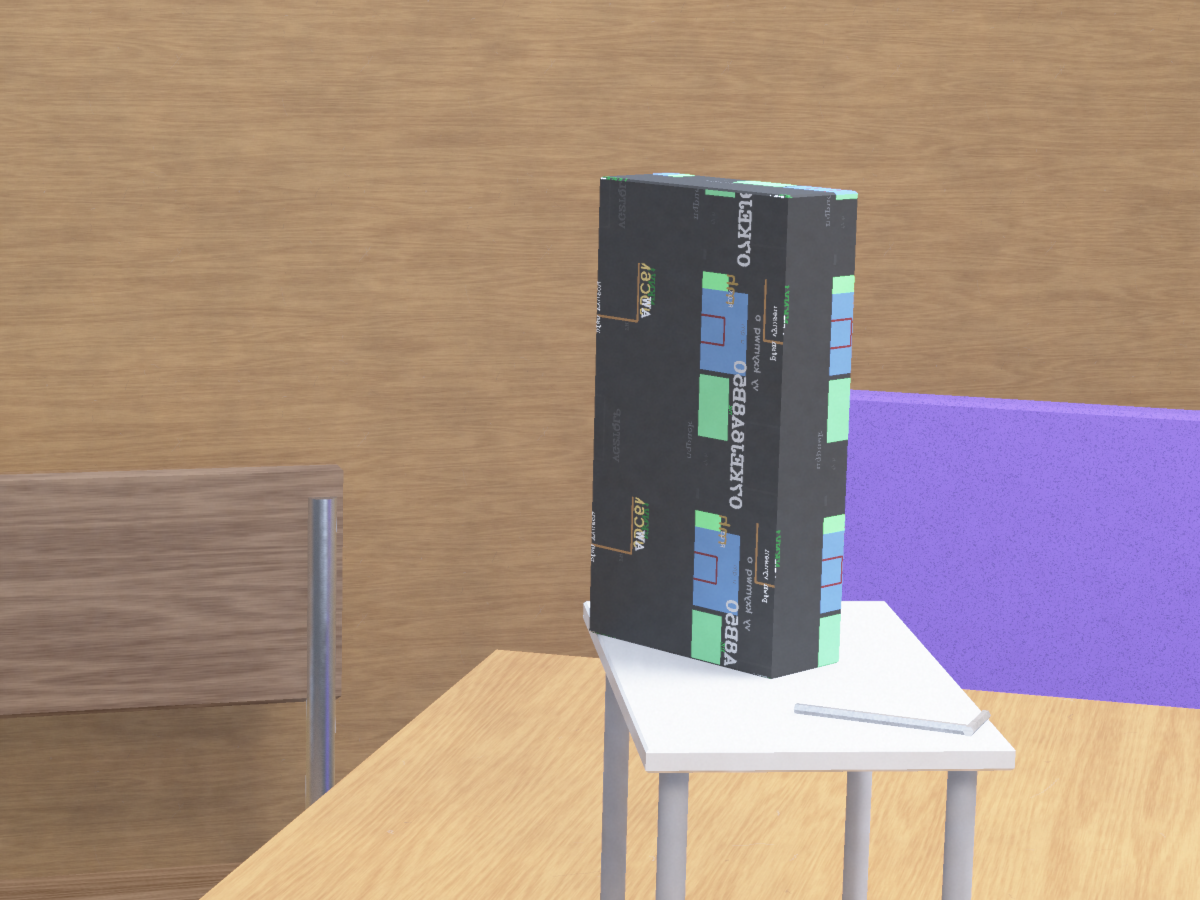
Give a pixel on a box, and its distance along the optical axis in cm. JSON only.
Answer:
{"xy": [722, 418], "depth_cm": 99.4}

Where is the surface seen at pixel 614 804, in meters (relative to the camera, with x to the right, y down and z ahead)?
(0.006, 0.139, 1.095)

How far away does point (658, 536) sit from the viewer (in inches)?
40.28

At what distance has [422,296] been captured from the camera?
2904 millimetres

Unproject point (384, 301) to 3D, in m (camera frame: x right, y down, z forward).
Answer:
(-0.223, -0.154, 2.893)

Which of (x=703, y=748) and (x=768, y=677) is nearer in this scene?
(x=703, y=748)

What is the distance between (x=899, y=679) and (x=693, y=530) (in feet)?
0.299

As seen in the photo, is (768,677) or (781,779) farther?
(781,779)

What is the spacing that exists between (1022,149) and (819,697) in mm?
2179

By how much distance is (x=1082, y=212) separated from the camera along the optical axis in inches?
122.37

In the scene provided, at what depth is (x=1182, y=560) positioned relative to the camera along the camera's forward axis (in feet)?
7.492

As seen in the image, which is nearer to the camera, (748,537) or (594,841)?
(748,537)

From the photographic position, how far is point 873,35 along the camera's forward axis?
9.840ft

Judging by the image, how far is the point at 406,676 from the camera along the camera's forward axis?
297.1cm

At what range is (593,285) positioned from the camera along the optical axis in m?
2.956

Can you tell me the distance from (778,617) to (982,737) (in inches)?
3.83

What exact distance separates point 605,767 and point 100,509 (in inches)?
61.59

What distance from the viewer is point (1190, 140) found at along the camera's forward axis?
313.2 cm
